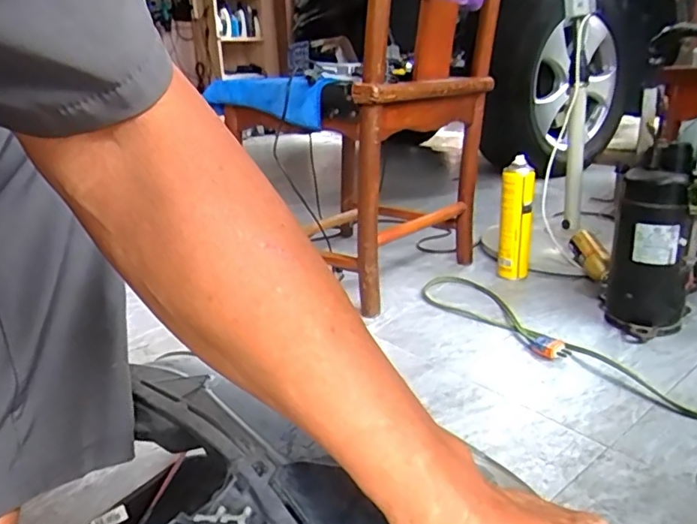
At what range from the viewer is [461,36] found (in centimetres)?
119.7

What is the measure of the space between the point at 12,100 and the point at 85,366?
0.831 feet

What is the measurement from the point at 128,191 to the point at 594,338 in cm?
86.7

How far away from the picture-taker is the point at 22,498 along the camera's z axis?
16.34 inches

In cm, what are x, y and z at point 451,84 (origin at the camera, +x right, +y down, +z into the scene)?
(18.7, -32.3, 100.8)

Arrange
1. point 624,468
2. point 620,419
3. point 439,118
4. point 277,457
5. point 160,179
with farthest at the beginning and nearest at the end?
point 439,118 > point 620,419 > point 624,468 > point 277,457 > point 160,179

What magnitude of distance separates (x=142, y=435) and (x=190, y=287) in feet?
0.75

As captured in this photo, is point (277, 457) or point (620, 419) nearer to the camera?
point (277, 457)

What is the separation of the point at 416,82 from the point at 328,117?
165 mm

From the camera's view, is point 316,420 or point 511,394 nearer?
point 316,420

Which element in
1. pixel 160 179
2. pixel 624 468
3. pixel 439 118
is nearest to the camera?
pixel 160 179

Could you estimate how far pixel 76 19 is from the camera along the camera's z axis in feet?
0.71

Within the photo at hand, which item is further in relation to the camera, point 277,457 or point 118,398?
point 118,398

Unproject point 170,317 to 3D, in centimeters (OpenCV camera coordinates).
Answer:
(-8.5, 2.6, 26.5)

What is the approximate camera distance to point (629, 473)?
2.057 feet

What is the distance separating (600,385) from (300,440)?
1.904 feet

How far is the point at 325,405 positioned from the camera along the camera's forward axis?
254 mm

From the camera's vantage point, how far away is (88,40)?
0.722 ft

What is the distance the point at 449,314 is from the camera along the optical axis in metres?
1.05

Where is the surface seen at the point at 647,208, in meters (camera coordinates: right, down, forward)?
(0.475, -0.085, 0.873)

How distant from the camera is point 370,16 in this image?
34.44 inches

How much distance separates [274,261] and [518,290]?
99.2 centimetres

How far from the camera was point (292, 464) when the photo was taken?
1.165 ft
